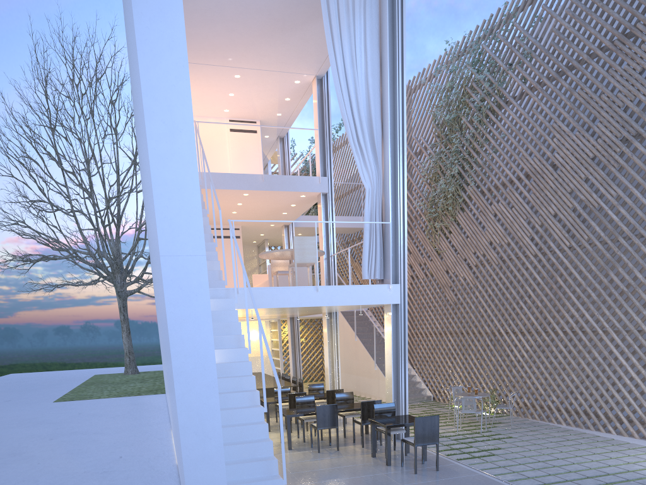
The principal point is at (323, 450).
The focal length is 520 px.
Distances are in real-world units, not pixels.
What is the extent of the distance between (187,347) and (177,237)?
455mm

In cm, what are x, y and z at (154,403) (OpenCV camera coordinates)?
(-272, -78, 838)

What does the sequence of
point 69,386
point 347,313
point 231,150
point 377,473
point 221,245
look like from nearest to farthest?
point 377,473 → point 231,150 → point 221,245 → point 347,313 → point 69,386

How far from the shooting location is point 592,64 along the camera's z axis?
442cm

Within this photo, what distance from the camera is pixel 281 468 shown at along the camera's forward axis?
4.04m

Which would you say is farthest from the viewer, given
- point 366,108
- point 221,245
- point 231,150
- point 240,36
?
point 221,245

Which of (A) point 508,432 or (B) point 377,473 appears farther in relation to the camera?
(A) point 508,432

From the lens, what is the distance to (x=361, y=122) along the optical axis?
13.9 feet

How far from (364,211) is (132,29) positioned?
2.40 m

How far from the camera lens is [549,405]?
534 cm

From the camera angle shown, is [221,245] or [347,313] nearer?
[221,245]

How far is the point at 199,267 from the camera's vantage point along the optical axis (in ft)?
7.36

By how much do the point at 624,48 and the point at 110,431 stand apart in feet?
19.9

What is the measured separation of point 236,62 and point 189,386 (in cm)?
475

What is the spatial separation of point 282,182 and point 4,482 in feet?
13.8

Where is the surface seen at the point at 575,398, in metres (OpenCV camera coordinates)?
(2.48, -0.52, 5.10)

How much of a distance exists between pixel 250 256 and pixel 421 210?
369cm

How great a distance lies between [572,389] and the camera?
5059mm

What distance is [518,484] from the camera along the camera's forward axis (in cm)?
339

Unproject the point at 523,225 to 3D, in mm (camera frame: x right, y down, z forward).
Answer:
(2069, -2321, 5345)

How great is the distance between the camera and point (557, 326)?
5.13m

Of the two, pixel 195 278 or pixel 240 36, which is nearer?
pixel 195 278

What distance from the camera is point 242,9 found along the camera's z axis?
4443 millimetres
